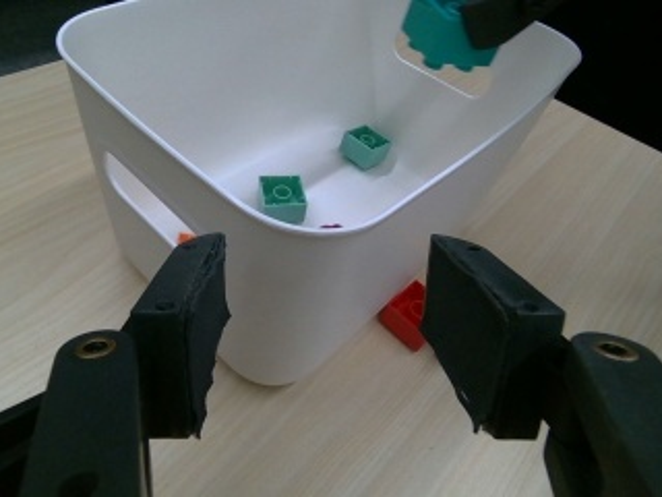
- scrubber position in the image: not found
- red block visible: yes
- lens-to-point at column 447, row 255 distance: 0.09 meters
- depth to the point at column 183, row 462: 0.22 meters
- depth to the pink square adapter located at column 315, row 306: not in the image
